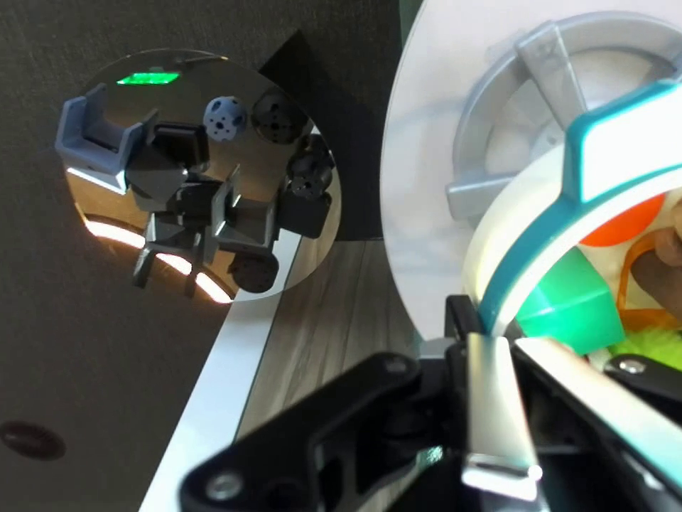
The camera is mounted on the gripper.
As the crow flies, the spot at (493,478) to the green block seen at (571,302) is 0.102 m.
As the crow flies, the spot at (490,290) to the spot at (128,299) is 1.500 m.
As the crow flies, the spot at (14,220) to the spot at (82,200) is 0.623 m.
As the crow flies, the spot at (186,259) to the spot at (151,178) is 0.154 m.
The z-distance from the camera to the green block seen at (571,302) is 0.162 m.
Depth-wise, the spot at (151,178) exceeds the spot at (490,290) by 0.682 m.
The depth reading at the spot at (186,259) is 0.910 m.
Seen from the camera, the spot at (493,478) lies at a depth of 0.075 m.
